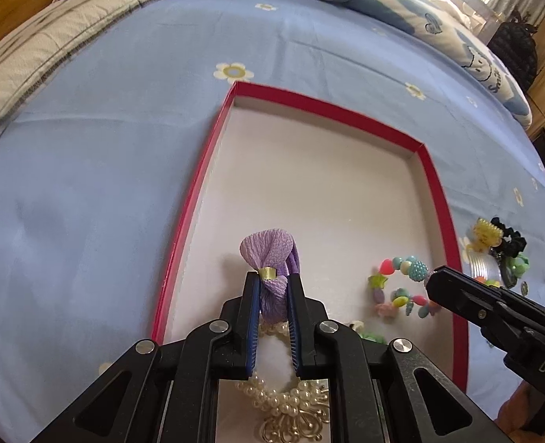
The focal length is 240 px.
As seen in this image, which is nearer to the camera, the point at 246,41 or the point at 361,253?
the point at 361,253

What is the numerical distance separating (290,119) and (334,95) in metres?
0.089

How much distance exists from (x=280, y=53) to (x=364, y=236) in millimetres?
270

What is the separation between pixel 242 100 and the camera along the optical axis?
21.0cm

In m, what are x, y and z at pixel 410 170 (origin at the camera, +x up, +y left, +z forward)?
(0.056, -0.152, 0.234)

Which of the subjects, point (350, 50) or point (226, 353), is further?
point (350, 50)

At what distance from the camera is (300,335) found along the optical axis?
79mm

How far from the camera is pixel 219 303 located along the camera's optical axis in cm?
13.5

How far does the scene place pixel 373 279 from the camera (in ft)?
0.536

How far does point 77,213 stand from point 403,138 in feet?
1.020

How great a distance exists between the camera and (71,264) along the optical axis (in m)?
0.119

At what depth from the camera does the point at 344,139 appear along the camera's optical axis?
0.225m

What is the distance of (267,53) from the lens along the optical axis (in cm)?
27.3

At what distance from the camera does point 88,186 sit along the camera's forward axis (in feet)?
0.479

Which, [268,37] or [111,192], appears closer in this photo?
[111,192]

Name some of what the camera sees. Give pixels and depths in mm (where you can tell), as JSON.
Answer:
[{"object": "blue bed sheet", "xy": [87, 196], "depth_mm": 142}, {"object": "black scrunchie", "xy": [512, 235]}, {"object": "red-rimmed box", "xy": [220, 129]}, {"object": "colourful bead bracelet", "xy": [401, 283]}, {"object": "gold ornament", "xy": [291, 405], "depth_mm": 105}, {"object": "purple hair tie", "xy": [270, 263]}]

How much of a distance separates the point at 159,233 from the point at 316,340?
0.381ft

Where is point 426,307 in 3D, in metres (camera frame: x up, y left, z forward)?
(-0.063, -0.114, 0.145)
